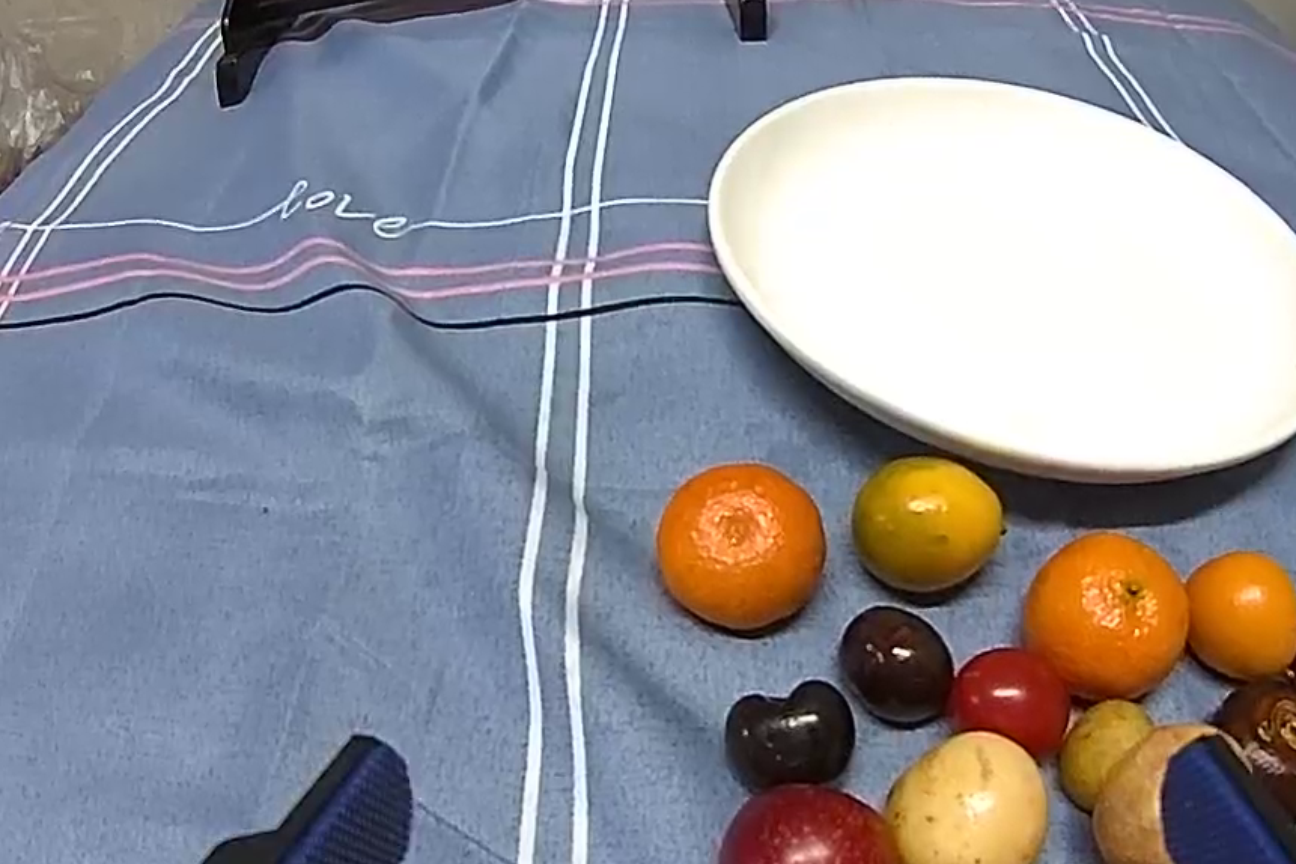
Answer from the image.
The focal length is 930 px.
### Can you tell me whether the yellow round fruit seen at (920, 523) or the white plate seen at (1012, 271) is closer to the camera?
yellow round fruit

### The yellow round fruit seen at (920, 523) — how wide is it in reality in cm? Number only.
4.0

